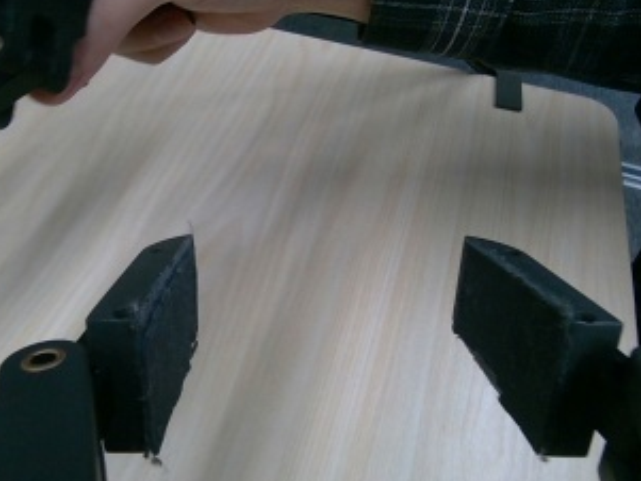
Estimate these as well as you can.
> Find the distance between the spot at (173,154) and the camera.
roughly 32.3 cm
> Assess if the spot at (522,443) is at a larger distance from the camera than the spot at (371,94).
no
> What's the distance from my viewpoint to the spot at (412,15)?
roughly 22.7 cm
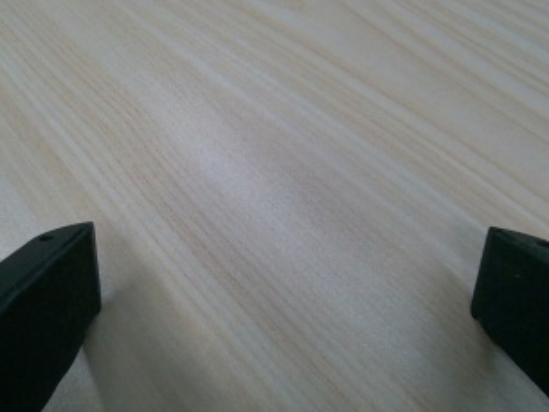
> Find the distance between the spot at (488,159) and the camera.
roughly 12.3 cm
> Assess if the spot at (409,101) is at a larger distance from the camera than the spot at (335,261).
yes
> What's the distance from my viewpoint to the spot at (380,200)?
roughly 11.3 cm
